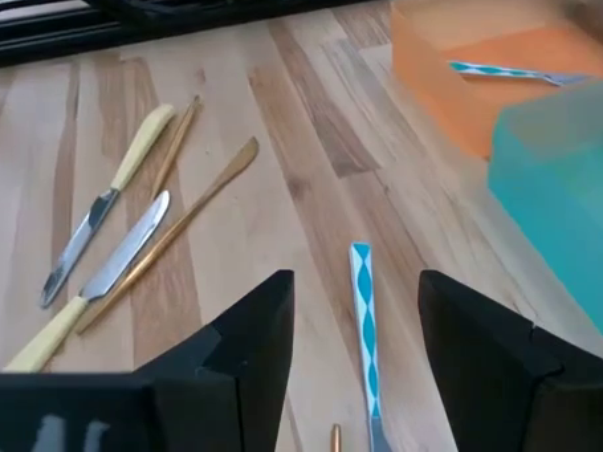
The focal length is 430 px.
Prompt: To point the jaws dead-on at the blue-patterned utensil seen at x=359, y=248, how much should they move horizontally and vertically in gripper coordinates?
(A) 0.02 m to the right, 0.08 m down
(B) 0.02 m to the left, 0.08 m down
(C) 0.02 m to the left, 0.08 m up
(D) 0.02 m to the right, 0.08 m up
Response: A

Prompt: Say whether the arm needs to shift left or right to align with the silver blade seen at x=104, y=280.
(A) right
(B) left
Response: B

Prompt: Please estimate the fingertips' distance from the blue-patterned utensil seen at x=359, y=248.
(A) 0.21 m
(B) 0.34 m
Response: A

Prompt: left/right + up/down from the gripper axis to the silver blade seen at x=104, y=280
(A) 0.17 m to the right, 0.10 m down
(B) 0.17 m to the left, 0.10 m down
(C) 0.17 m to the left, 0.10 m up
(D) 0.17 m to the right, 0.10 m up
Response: B

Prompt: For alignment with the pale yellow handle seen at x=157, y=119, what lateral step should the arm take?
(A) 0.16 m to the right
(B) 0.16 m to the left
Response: B

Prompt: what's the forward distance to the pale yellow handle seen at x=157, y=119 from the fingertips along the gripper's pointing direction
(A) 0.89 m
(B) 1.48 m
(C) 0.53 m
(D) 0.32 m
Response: D

